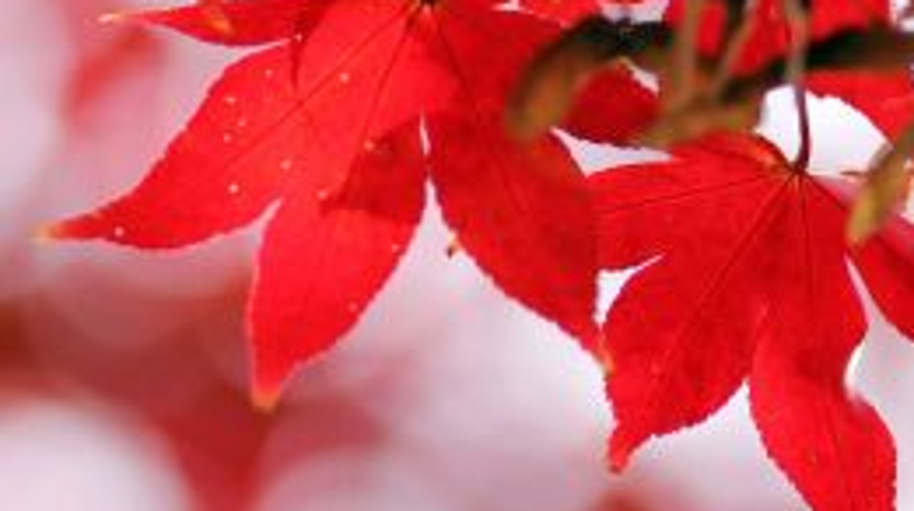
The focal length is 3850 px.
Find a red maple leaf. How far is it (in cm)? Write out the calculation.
Pixel: (358, 166)
Edge pixels: (50, 229), (583, 180)
Span in the image = sqrt((583 - 50)^2 + (229 - 180)^2) = 535 px
Real span ≈ 5.2 cm
Distance = focal length * real span / span in the image = 3850 * 5.2 / 535 = 37.4 cm
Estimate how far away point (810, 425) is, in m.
0.373
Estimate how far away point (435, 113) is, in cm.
36.8
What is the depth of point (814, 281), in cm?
37.6
